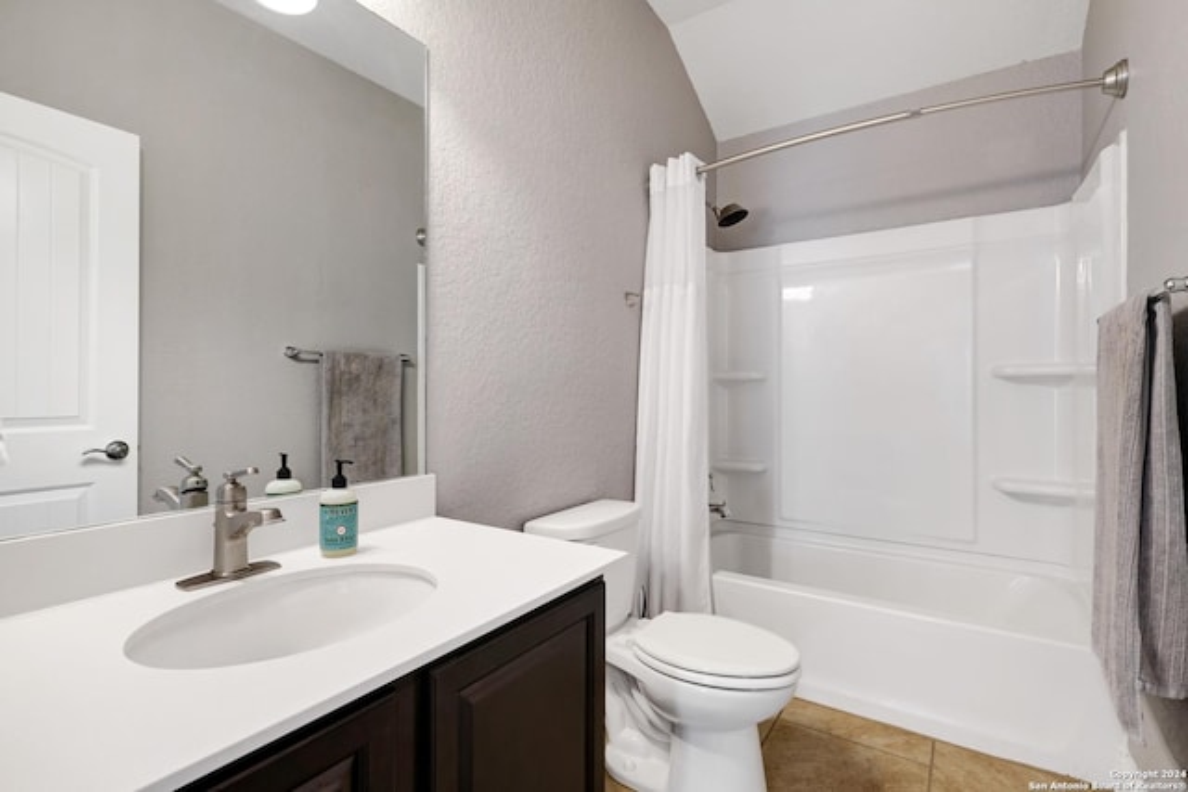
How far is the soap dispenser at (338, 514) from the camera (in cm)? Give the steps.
Endpoints: (338, 459), (338, 557)
Actual size ≈ 19.0 cm
Size in the image = 557 - 459 = 98 px
Focal length ≈ 550 px
Distance = focal length × actual size / size in the image = 550 × 19.0 / 98 = 106.6 cm
